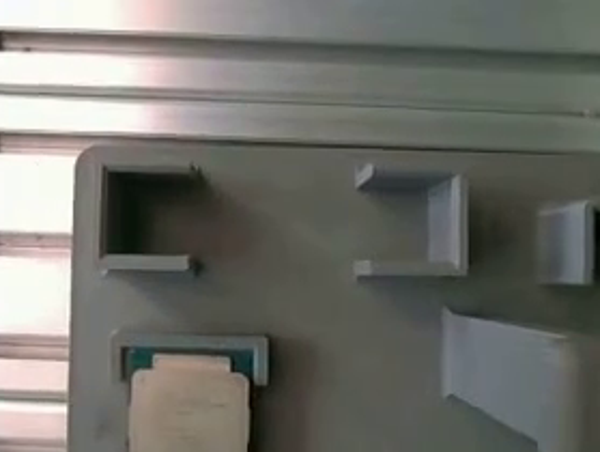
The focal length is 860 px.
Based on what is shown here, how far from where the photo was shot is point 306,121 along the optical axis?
33.5 cm

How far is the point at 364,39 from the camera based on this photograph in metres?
0.34

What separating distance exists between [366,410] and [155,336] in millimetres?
84

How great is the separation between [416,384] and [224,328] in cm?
7.5

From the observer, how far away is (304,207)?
0.33 m

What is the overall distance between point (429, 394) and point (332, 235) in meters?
0.07

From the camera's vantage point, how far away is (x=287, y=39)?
0.34m

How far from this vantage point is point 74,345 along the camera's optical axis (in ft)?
1.04

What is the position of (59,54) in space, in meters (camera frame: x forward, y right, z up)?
(0.331, -0.095, 0.067)

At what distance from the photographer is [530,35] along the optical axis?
13.47 inches

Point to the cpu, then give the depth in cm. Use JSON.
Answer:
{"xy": [192, 425], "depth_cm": 30.4}

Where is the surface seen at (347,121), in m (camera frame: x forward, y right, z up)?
(0.336, 0.018, 0.040)

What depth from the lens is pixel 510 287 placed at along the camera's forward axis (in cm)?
33.0

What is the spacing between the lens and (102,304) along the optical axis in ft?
1.05

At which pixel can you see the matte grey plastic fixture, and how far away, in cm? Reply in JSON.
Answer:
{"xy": [353, 407], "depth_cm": 32.4}

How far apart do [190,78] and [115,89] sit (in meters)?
0.03
